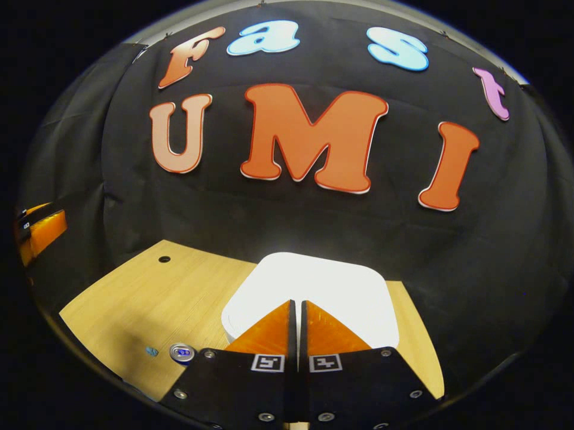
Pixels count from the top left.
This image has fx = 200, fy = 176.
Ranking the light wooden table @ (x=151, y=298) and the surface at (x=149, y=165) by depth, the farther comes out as the surface at (x=149, y=165).
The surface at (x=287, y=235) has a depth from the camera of 58.0 cm.
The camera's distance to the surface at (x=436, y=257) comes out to 49.0 cm.
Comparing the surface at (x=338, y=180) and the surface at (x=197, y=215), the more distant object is the surface at (x=197, y=215).
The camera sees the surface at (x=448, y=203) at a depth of 40.9 cm.
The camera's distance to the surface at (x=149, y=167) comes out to 56.1 cm.
